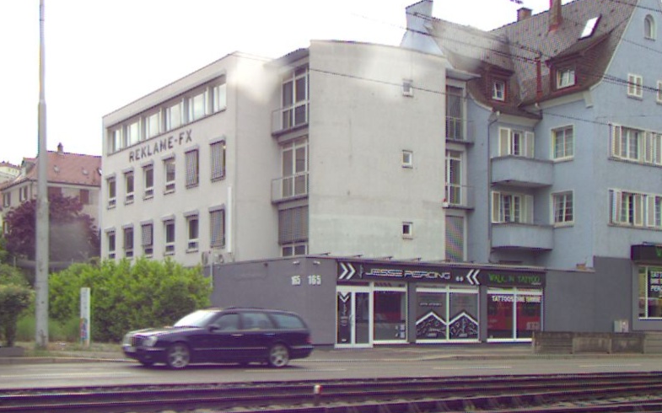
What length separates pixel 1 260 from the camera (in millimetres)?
62161

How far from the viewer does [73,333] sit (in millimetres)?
26623

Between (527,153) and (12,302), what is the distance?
95.6 feet

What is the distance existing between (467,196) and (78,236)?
45.1m

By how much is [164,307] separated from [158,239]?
51.3ft

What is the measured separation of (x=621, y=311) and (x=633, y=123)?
8.98 m

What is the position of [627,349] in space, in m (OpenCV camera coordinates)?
(11.12, 5.33, 33.63)

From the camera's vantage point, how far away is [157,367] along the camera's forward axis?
17.3m

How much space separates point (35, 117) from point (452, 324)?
19.3 meters

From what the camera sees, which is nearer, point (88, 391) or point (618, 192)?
point (88, 391)

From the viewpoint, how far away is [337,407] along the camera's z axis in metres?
11.6

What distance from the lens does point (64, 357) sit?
63.5 feet

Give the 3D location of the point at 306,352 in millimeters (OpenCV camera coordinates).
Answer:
(-640, 3570, 21062)

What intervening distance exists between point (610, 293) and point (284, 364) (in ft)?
87.9

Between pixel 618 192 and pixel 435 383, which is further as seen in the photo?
pixel 618 192

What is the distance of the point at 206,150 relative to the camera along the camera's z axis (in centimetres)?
3982

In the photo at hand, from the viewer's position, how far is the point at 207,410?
1030 centimetres

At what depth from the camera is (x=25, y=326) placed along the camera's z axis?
2551 cm

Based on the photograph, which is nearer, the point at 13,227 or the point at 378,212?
the point at 378,212

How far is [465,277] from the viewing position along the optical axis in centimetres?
3608

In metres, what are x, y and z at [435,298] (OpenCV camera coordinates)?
(4.16, 3.64, 34.73)

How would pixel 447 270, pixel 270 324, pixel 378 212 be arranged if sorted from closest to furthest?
pixel 270 324, pixel 447 270, pixel 378 212

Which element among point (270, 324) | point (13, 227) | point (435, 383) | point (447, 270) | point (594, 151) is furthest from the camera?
point (13, 227)
